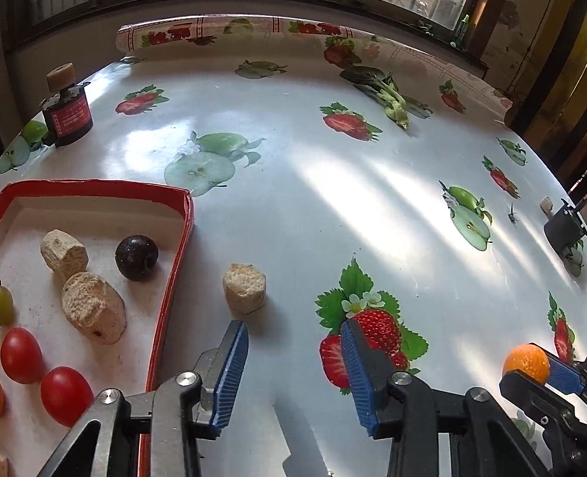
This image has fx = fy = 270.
Q: Looking at this photo, what's the depth of the surface at (256, 297) in metres? Number only.
A: 0.143
Q: Measure the surface at (184, 298) to the surface at (328, 60), straight line. Use metres. Number only.
A: 0.484
Q: Are the camera and the surface at (242, 269) separated by more than 0.1m?
A: Yes
Q: The surface at (139, 186) and the surface at (328, 60): which of them is farther from the lens?
A: surface at (328, 60)
Q: How much is the distance from the surface at (242, 269) to the surface at (256, 297) in metres? Number only.
A: 0.018
Q: How far is the surface at (195, 223) beyond the surface at (113, 269) as seen from the camera in metres? Number only.
A: 0.035
